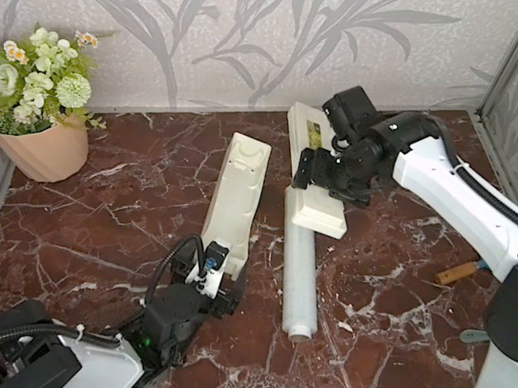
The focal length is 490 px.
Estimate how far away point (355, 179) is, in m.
0.720
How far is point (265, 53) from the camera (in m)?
1.150
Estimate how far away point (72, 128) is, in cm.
97.4
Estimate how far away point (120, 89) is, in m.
1.231
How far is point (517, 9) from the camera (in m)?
1.060
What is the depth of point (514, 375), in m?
0.549
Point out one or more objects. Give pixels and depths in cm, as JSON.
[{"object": "potted white flower plant", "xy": [35, 103], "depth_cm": 87.9}]
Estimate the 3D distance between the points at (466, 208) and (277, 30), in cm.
68.7
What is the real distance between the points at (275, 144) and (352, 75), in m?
0.259
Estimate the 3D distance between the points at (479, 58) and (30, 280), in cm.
111.4
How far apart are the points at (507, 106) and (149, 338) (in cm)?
101.4
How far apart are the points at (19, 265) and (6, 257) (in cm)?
3.4
